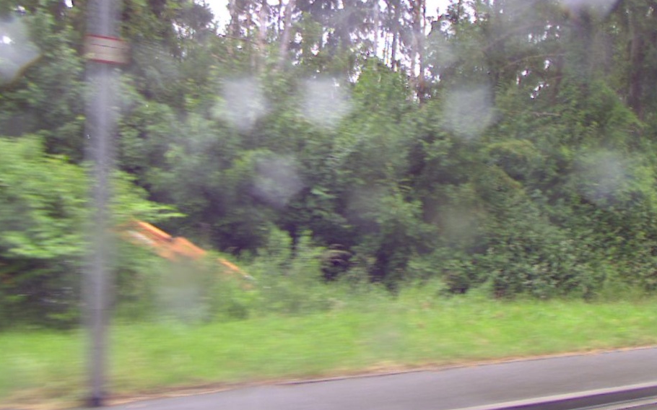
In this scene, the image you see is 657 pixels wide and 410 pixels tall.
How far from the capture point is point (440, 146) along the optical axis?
57.9 ft

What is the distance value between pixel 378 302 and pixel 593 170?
33.1 feet

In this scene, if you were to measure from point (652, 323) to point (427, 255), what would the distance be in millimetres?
6807

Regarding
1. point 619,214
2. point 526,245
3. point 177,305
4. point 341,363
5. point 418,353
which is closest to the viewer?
point 341,363

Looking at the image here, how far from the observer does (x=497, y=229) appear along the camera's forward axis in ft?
59.1

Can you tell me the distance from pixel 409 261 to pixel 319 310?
23.7ft

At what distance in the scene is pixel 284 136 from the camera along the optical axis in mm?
18100

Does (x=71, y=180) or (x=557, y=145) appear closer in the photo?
(x=71, y=180)

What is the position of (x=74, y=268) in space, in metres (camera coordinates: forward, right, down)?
(9.68, -3.55, 0.85)

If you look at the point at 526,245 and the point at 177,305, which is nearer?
the point at 177,305

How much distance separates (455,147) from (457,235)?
2522 millimetres

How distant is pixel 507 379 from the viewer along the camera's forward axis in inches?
294

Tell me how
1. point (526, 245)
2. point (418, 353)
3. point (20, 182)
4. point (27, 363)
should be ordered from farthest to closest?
point (526, 245), point (20, 182), point (418, 353), point (27, 363)

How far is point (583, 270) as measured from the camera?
1827 centimetres

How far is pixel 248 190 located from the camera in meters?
20.3

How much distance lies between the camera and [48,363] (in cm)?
585

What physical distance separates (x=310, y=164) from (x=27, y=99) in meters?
7.90

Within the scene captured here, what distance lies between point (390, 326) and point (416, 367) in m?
1.31

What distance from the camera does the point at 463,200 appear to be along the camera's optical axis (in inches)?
725

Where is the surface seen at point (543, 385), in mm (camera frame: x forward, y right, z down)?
(7345, 2169, 1765)

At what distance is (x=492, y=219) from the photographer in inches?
707

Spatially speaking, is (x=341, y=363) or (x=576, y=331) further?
(x=576, y=331)

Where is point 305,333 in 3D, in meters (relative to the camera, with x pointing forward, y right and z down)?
(8.73, -0.30, 1.53)
